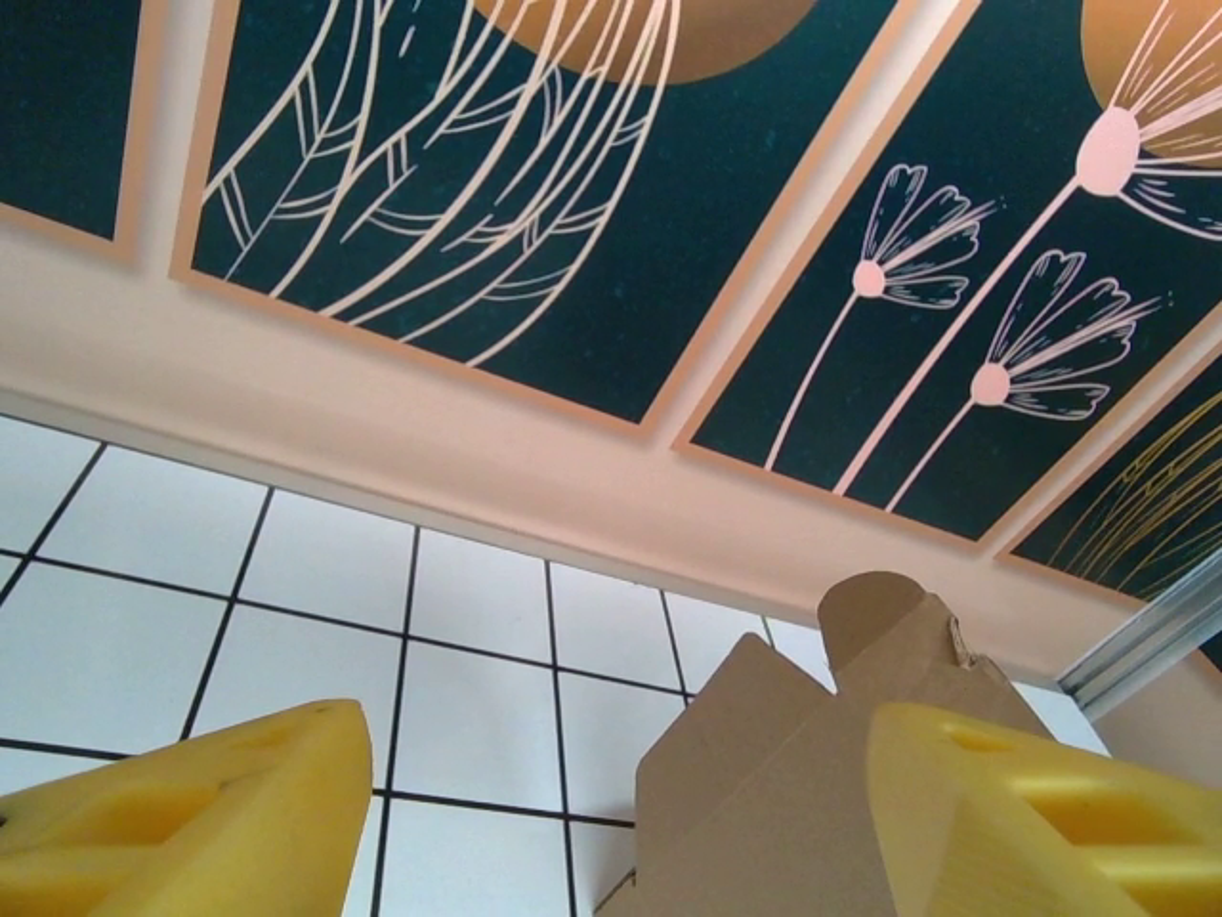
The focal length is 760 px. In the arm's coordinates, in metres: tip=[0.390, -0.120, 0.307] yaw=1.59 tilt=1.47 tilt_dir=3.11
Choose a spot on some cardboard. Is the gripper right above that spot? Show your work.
Cardboard: pixel (753, 810)
Going straight down, the gripper lands: below the picture
Error right in the picture ≈ 0.136 m
Error up in the picture ≈ 0.111 m
Picture right, in the arm's axes = (cos(yaw), sin(yaw)) = (cos(1.59), sin(1.59)) = (-0.019, 1.000)
Picture up, in the arm's axes = (-sin(yaw), cos(yaw)) = (-1.000, -0.019)
Move = error right * picture right + error up * picture up = 0.136 * (-0.019, 1.000) + 0.111 * (-1.000, -0.019) = (-0.114, 0.134) m
Goal = tip + move = (0.390, -0.120) + (-0.114, 0.134) = (0.276, 0.014) m
Length of the move = sqrt((-0.114)^2 + 0.134^2) = 0.176 m
Lined up (within 0.02 m)? 0.176 >= 0.02, so no
